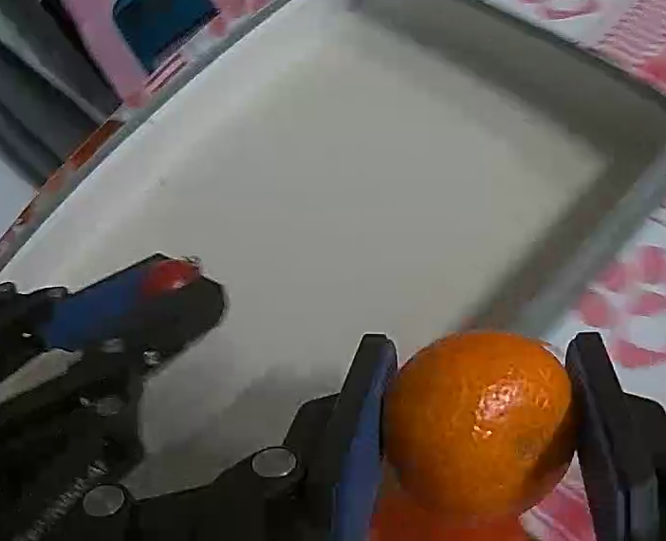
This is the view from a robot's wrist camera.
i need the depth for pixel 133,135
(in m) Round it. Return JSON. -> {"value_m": 0.28}
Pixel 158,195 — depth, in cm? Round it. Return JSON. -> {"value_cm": 29}
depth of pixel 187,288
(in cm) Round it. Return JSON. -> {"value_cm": 20}
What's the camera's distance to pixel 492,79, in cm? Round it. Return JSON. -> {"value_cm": 24}
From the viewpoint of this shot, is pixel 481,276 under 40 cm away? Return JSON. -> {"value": true}
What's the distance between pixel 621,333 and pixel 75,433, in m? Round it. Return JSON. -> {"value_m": 0.17}
